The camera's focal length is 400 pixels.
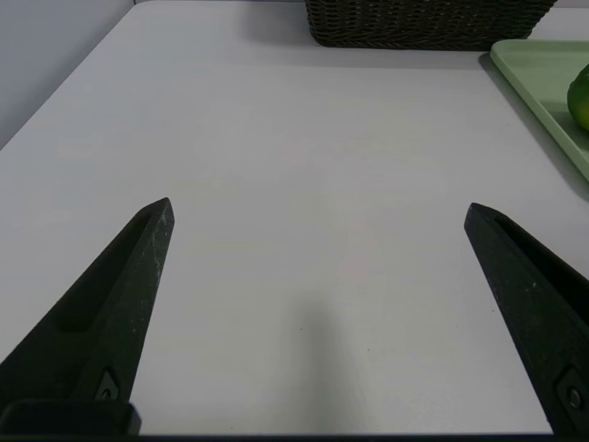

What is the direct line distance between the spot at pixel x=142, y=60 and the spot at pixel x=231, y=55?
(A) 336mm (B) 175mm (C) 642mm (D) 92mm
(D)
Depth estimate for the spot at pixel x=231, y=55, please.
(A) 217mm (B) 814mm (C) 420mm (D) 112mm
(C)
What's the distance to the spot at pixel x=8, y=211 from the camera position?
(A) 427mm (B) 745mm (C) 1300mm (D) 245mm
(D)
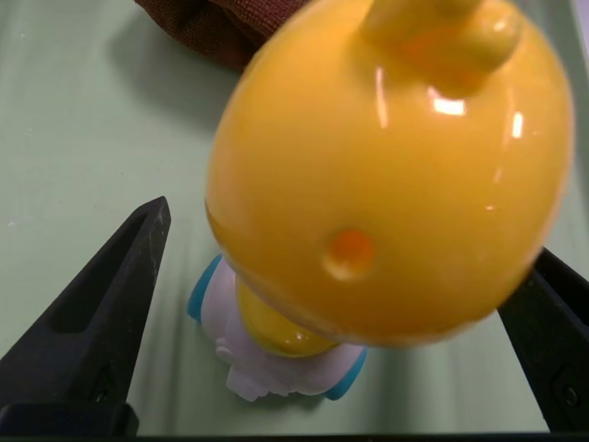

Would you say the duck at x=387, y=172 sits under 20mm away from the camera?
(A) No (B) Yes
(A)
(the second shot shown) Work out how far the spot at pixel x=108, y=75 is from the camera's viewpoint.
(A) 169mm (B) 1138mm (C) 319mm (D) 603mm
(A)
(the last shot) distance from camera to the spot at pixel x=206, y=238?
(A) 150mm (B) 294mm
(A)
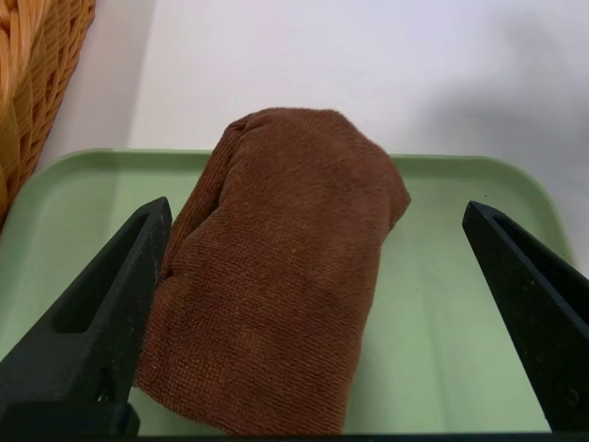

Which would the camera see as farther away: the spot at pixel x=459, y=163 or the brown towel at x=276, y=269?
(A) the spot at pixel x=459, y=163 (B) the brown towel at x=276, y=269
(A)
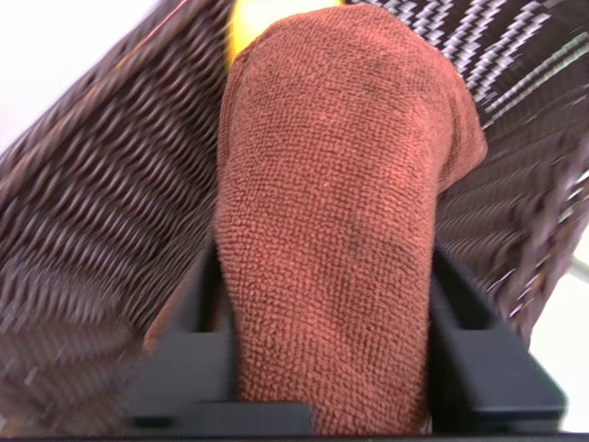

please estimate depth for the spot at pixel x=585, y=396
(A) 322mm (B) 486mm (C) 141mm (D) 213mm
(D)
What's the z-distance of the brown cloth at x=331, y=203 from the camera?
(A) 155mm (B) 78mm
(B)
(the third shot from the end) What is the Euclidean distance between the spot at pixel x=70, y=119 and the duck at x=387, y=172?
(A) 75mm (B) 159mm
(B)
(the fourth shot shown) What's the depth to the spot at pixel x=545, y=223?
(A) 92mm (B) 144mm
(B)
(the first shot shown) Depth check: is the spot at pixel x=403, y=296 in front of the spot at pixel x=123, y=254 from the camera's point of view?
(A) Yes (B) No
(B)
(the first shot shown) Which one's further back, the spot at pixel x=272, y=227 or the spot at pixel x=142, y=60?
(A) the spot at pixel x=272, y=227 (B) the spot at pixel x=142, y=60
(B)
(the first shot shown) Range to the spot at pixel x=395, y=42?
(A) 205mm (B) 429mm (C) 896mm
(B)
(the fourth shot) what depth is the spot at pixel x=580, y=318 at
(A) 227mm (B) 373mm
(A)
